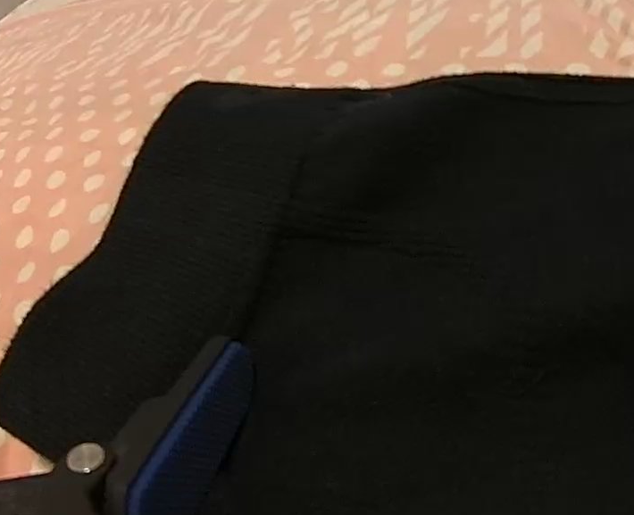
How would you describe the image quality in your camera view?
Slightly soft, with dark shadows
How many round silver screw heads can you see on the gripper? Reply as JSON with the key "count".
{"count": 1}
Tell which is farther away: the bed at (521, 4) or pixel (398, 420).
bed at (521, 4)
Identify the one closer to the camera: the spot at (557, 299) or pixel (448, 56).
spot at (557, 299)
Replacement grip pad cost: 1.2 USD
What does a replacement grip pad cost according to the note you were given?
A replacement grip pad costs 1.2 USD.
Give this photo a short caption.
Gripper beside a dark ribbed-edge garment
